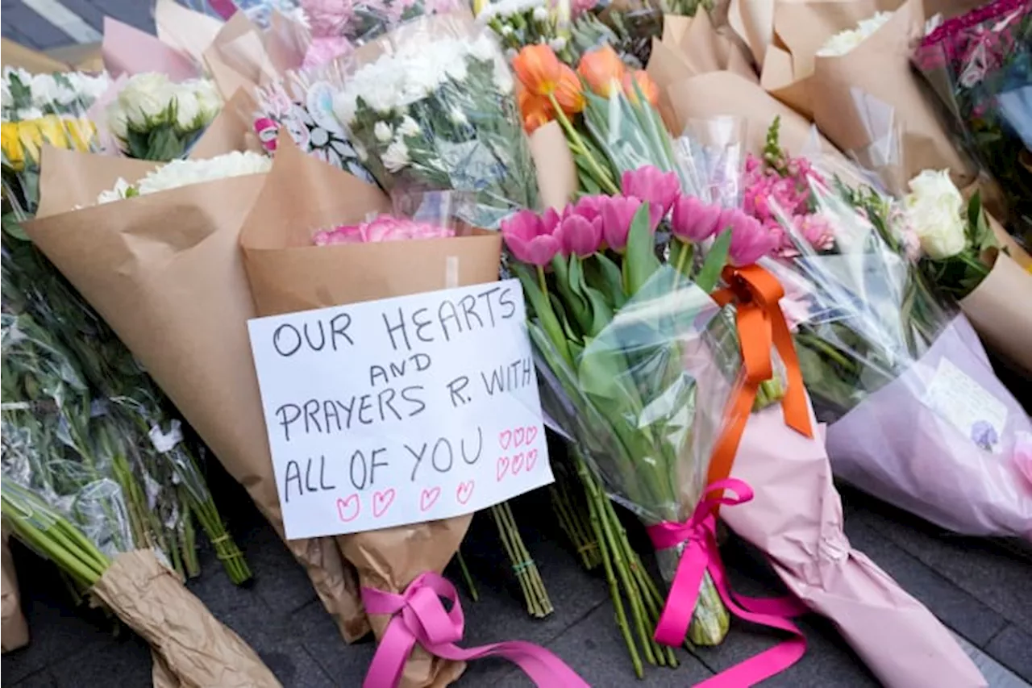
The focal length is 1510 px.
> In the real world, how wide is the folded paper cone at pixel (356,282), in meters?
0.22
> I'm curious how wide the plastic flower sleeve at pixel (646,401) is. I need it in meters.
0.18
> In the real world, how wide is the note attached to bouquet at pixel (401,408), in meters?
0.25
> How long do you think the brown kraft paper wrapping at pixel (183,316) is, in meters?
0.52
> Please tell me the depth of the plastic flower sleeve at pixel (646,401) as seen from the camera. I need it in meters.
1.42
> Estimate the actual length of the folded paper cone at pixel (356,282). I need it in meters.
0.53
